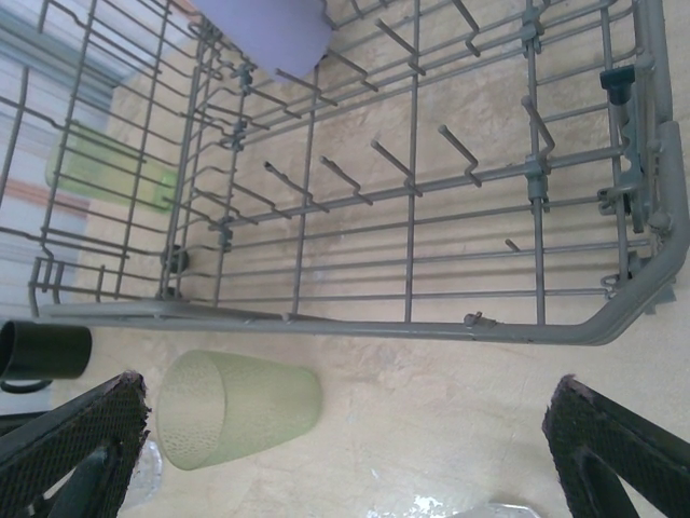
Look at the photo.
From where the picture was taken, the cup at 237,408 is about 28 cm away.
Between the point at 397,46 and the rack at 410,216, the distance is 19 cm.
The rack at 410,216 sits 32 cm from the camera.
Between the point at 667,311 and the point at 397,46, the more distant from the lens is the point at 397,46.
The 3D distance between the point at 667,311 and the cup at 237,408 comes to 27 cm.
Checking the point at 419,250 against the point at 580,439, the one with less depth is the point at 580,439.
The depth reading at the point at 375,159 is 39 cm.
